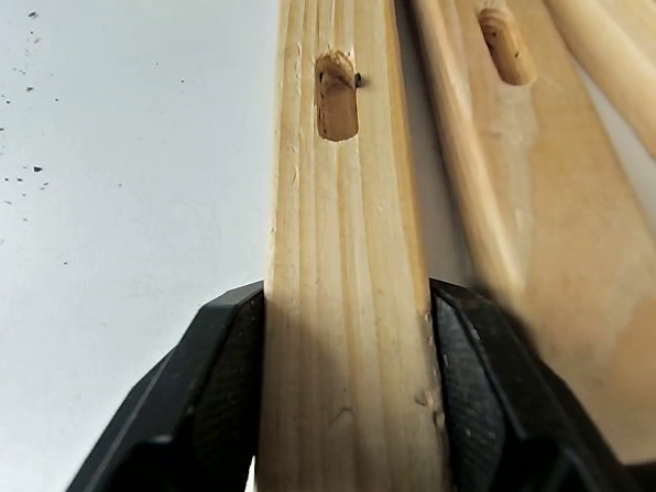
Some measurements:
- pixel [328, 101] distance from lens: 10.9 cm
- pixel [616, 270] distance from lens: 7.3 cm
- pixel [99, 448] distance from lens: 5.5 cm
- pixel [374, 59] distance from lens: 10.6 cm
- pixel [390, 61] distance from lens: 10.6 cm
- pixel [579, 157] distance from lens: 8.5 cm
